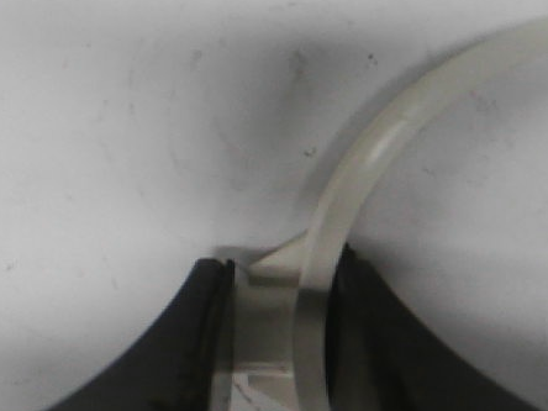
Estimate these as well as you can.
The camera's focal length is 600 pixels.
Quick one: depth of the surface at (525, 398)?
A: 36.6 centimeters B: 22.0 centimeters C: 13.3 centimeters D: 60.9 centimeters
C
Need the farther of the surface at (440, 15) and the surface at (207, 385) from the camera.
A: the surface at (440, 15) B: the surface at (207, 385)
A
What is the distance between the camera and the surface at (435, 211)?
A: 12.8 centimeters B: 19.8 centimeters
A
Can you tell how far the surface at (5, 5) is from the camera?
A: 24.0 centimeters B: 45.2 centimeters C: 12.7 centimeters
C
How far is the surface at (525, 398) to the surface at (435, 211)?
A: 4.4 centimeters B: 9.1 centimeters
A
